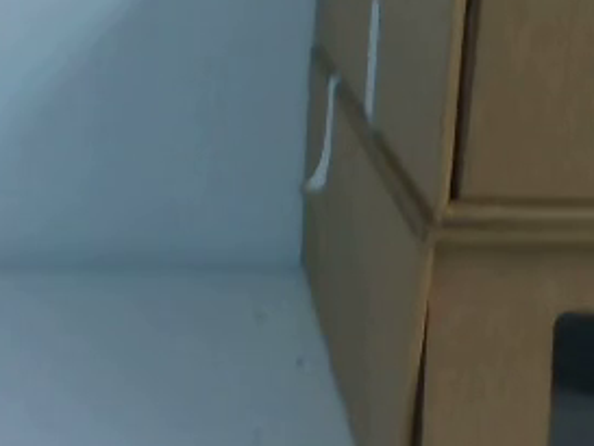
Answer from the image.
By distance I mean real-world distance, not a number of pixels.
Distance of pixel 466,444 relative to pixel 429,159? -> 100 mm
Which of these two is further from the camera: pixel 357,268, pixel 545,166? -> pixel 357,268
Quick one: depth of pixel 11,125? -> 705 mm
Judge whether pixel 466,444 lies more than 1000 mm away from the camera. -> no
How far does pixel 564,242 lie from the point of view of this shot? -> 431 mm
Estimate the real-world distance between pixel 357,268 and pixel 460,255. -> 123 mm
Estimate the real-world distance between pixel 11,125 and pixel 564,242. -> 369 mm
